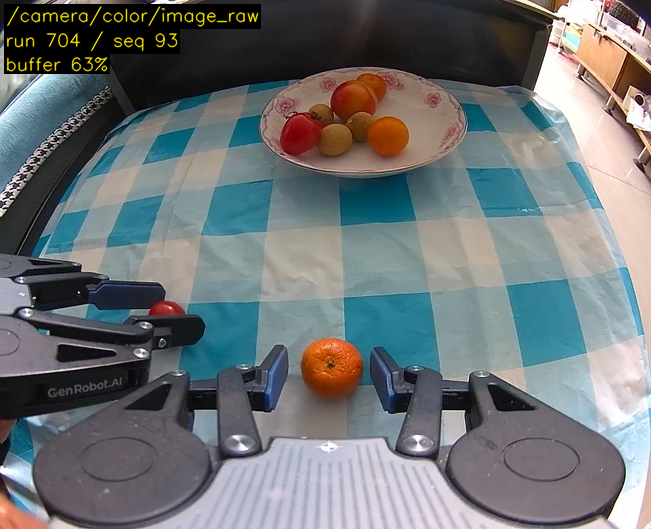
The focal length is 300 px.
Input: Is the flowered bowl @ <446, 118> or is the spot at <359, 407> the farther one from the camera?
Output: the flowered bowl @ <446, 118>
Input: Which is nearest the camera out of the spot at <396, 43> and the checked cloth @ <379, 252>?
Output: the checked cloth @ <379, 252>
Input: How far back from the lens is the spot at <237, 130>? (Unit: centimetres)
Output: 28.3 cm
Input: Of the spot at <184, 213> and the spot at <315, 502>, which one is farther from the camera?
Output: the spot at <184, 213>
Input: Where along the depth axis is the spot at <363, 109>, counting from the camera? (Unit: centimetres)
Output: 23.1 cm
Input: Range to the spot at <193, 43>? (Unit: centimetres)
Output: 26.7 cm
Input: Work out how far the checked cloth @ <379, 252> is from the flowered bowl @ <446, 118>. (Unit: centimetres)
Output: 14.9 cm
